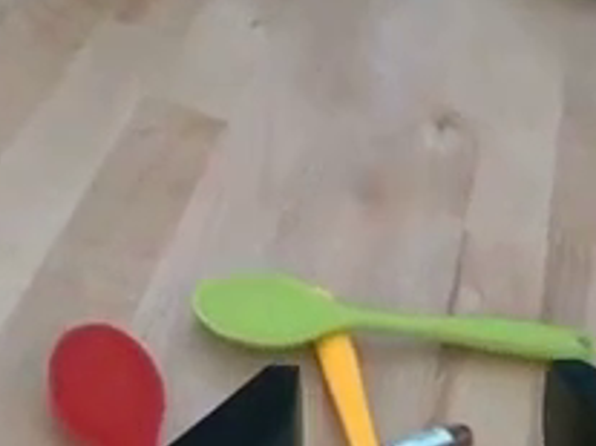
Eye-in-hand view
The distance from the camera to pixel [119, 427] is 36.1 cm.
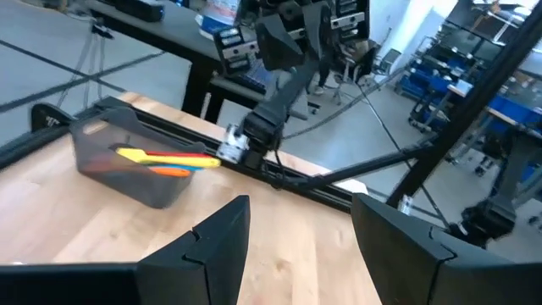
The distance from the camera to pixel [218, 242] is 6.7 cm.
